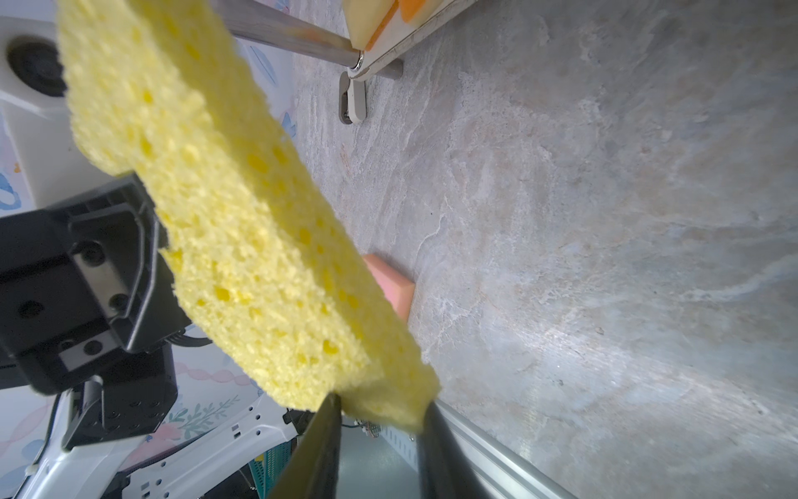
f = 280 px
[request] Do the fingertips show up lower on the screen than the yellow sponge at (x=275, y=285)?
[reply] Yes.
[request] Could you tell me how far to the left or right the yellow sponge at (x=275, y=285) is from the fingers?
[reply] Best guess: 0.025 metres left.
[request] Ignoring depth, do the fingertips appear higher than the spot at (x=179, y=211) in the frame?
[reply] No.
